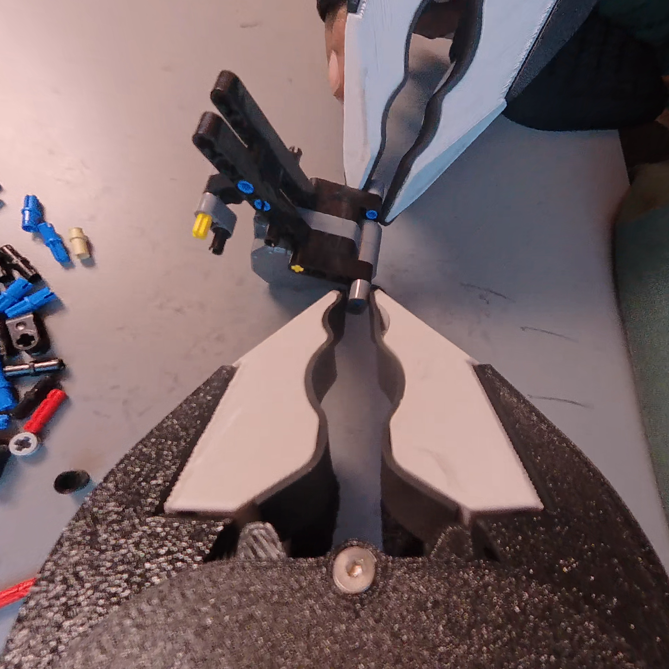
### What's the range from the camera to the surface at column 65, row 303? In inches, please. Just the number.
6.1

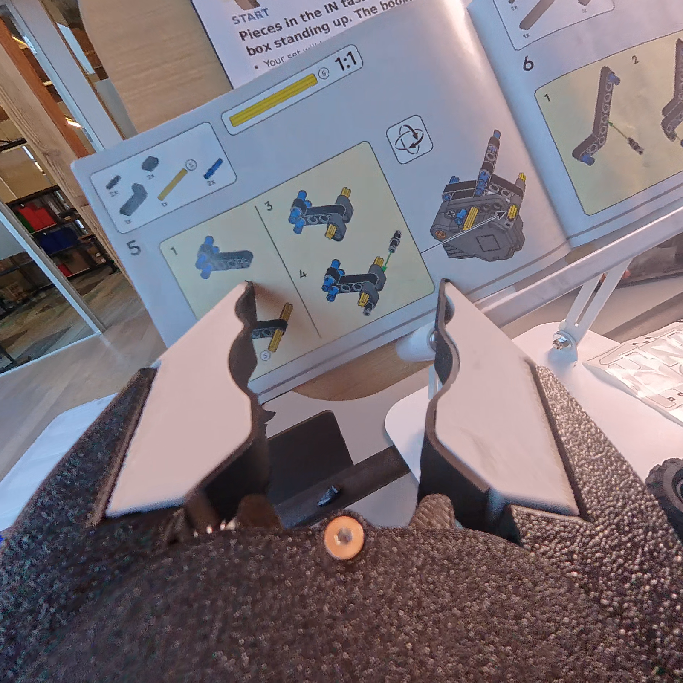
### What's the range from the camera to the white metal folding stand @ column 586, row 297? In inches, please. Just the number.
10.6

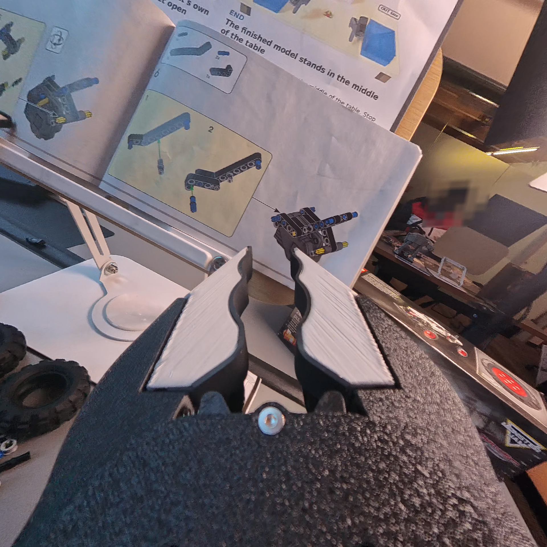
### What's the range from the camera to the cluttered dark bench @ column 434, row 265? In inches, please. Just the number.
60.7

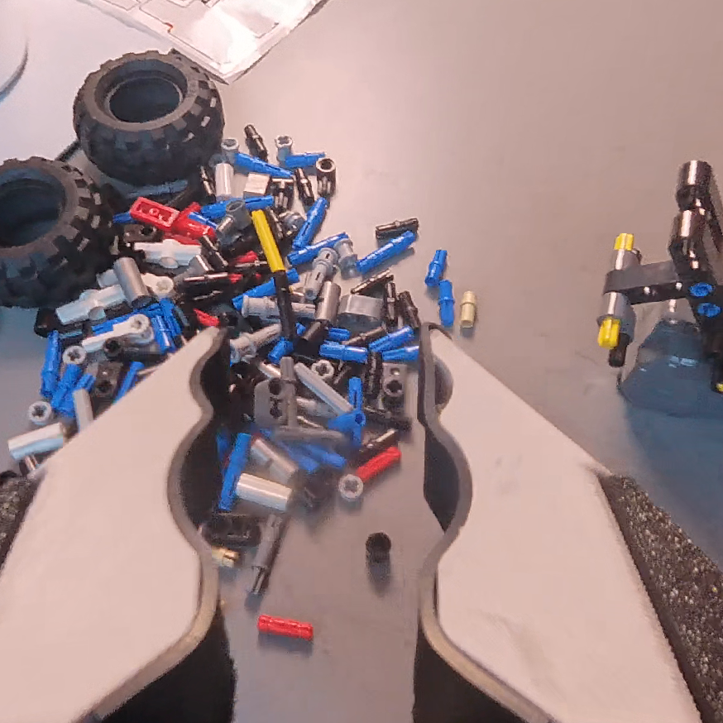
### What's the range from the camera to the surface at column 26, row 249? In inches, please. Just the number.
8.5

